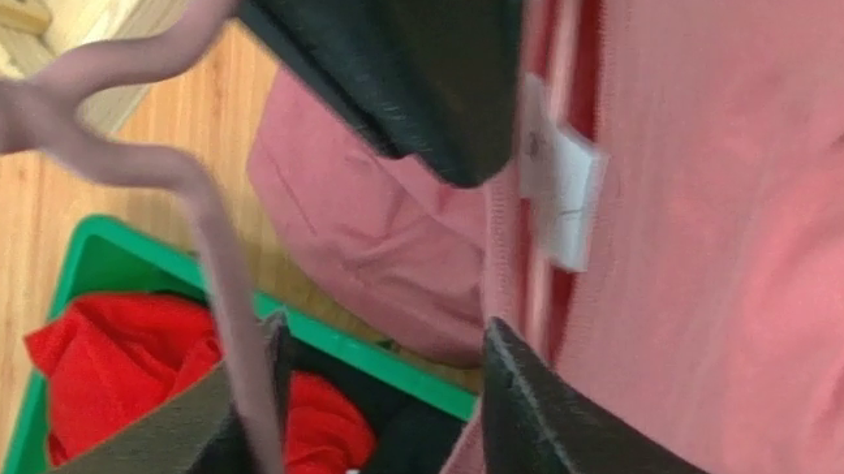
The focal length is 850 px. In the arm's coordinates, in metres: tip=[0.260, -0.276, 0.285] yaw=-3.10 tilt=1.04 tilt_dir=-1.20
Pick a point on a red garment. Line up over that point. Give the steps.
Red garment: pixel (121, 353)
Where the gripper would land: (672, 318)
Offset right in the image ~ -0.267 m
Offset up in the image ~ -0.023 m
Image right, in the arm's axes = (cos(yaw), sin(yaw)) = (cos(-3.10), sin(-3.10)) = (-0.999, -0.042)
Image up, in the arm's axes = (-sin(yaw), cos(yaw)) = (0.042, -0.999)
Move = offset right * image right + offset up * image up = -0.267 * (-0.999, -0.042) + (-0.023) * (0.042, -0.999) = (0.266, 0.034) m
Target = tip + move = (0.260, -0.276) + (0.266, 0.034) = (0.526, -0.242) m
Distance to move = sqrt(0.266**2 + 0.034**2) = 0.268 m
Lined up before moving (within 0.02 m)? 0.268 >= 0.02, so no
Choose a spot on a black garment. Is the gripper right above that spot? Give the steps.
Black garment: pixel (416, 431)
Where the gripper would land: (672, 318)
Offset right in the image ~ -0.107 m
Offset up in the image ~ -0.054 m
Image right, in the arm's axes = (cos(yaw), sin(yaw)) = (cos(-3.10), sin(-3.10)) = (-0.999, -0.042)
Image up, in the arm's axes = (-sin(yaw), cos(yaw)) = (0.042, -0.999)
Move = offset right * image right + offset up * image up = -0.107 * (-0.999, -0.042) + (-0.054) * (0.042, -0.999) = (0.105, 0.058) m
Target = tip + move = (0.260, -0.276) + (0.105, 0.058) = (0.365, -0.218) m
Distance to move = sqrt(0.105**2 + 0.058**2) = 0.120 m
Lined up (within 0.02 m)? 0.120 >= 0.02, so no
